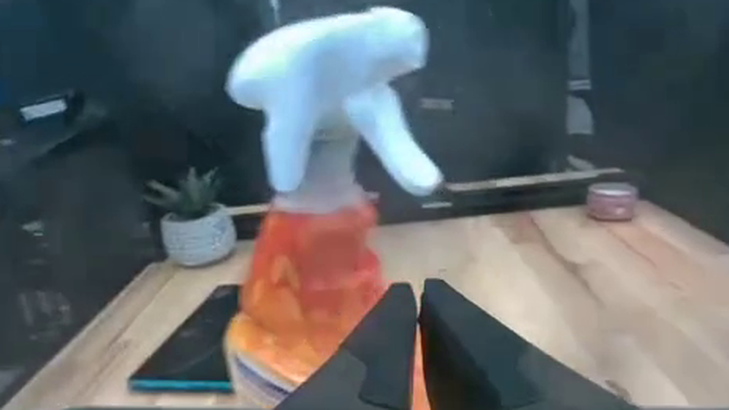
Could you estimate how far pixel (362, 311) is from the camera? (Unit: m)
0.193 m.
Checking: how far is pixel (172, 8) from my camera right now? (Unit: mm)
That's 693 mm.
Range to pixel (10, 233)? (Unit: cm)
About 53.9 cm.
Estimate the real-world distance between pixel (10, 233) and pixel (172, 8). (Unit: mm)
Around 354 mm.
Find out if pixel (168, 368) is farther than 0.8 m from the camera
no
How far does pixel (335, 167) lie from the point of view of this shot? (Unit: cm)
18.3 cm.
